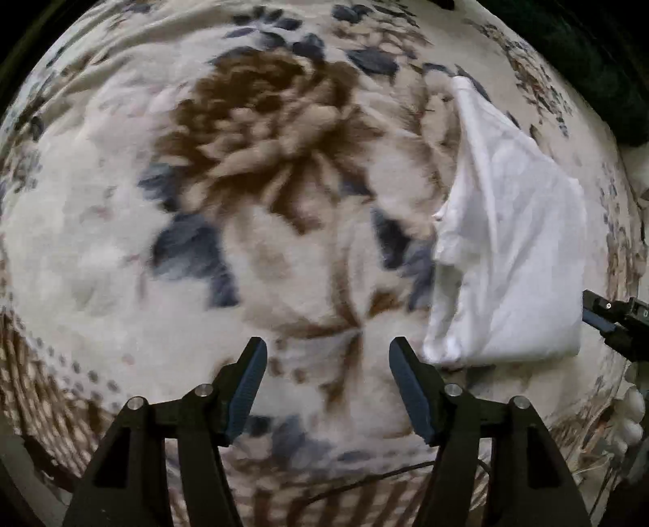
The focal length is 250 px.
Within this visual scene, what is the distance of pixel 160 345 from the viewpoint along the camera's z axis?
16.0 cm

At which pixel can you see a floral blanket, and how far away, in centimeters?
(259, 170), 16.8 centimeters

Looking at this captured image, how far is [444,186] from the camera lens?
0.187m

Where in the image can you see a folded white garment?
(511,251)

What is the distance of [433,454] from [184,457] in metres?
0.246

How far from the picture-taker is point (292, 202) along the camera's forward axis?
0.567 ft

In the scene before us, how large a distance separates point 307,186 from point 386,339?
129 mm

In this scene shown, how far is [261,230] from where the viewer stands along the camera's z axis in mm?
171

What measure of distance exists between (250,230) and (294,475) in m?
0.219

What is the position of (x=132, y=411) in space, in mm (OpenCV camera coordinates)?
(-69, 49, 59)

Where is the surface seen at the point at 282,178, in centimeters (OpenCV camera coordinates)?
(-3.1, -7.0, 17.1)

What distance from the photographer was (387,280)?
7.21 inches

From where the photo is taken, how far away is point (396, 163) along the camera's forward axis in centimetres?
18.1

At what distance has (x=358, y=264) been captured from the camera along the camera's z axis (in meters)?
0.180

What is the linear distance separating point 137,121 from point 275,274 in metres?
0.206

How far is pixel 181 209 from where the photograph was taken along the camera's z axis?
162mm
